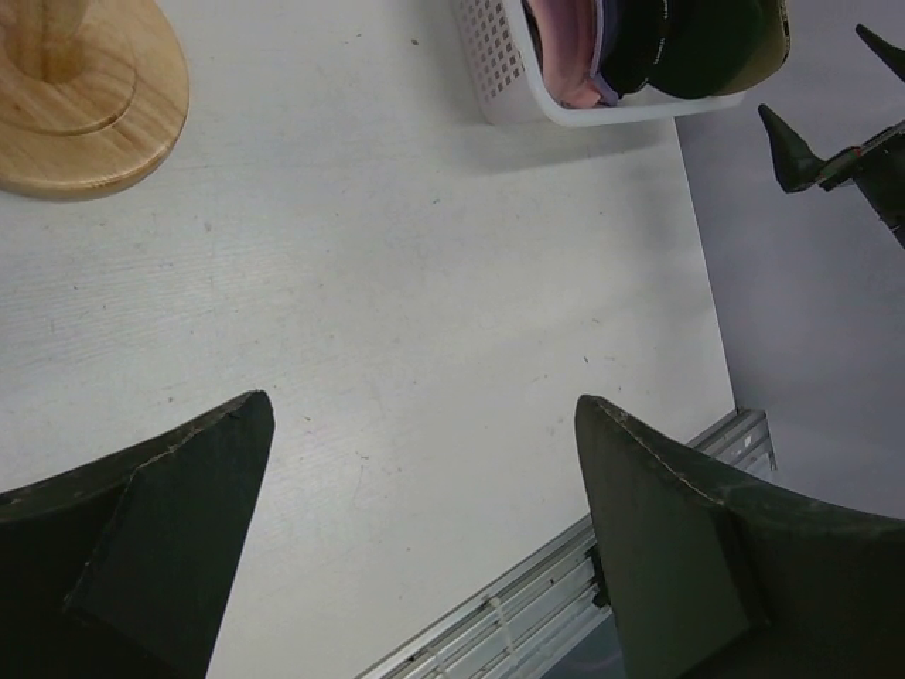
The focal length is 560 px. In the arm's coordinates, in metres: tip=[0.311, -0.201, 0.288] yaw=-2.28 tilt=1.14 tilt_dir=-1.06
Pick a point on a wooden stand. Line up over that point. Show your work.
Wooden stand: at (92, 70)
Going straight down, the gripper lands at: (192, 414)
Error right in the image: about -0.074 m
Error up in the image: about 0.199 m
Image right, in the arm's axes = (cos(yaw), sin(yaw)) = (cos(-2.28), sin(-2.28)) = (-0.651, -0.759)
Image up, in the arm's axes = (-sin(yaw), cos(yaw)) = (0.759, -0.651)
Move = error right * image right + error up * image up = -0.074 * (-0.651, -0.759) + 0.199 * (0.759, -0.651) = (0.199, -0.073) m
Goal = tip + move = (0.311, -0.201) + (0.199, -0.073) = (0.510, -0.274) m
Distance to move = sqrt(0.199^2 + (-0.073)^2) = 0.212 m
Lined up before moving (within 0.02 m)? 0.212 >= 0.02, so no
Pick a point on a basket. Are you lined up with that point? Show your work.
Basket: at (511, 91)
Going straight down, the gripper lands at: (192, 414)
Error right in the image: about 0.228 m
Error up in the image: about 0.278 m
Image right, in the arm's axes = (cos(yaw), sin(yaw)) = (cos(-2.28), sin(-2.28)) = (-0.651, -0.759)
Image up, in the arm's axes = (-sin(yaw), cos(yaw)) = (0.759, -0.651)
Move = error right * image right + error up * image up = 0.228 * (-0.651, -0.759) + 0.278 * (0.759, -0.651) = (0.063, -0.354) m
Goal = tip + move = (0.311, -0.201) + (0.063, -0.354) = (0.374, -0.555) m
Distance to move = sqrt(0.063^2 + (-0.354)^2) = 0.360 m
Lined up (within 0.02 m)? 0.360 >= 0.02, so no
